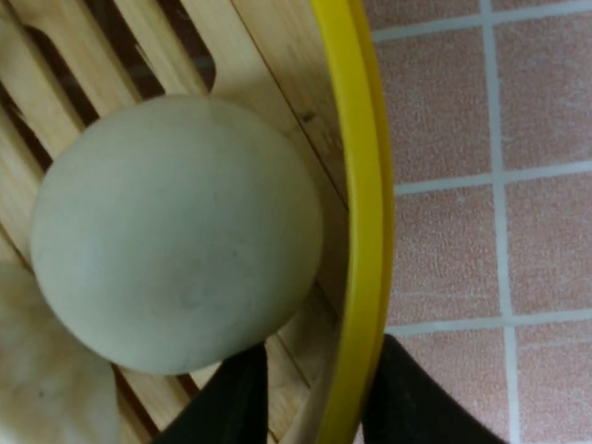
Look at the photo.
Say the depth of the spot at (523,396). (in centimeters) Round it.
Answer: around 16 centimeters
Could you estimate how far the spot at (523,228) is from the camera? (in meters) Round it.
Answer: around 0.15 meters
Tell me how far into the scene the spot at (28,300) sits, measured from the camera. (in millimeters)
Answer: around 122 millimeters
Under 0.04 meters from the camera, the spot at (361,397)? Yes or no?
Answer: no
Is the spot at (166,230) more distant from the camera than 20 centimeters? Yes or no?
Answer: no
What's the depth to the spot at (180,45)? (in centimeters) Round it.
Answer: around 12 centimeters
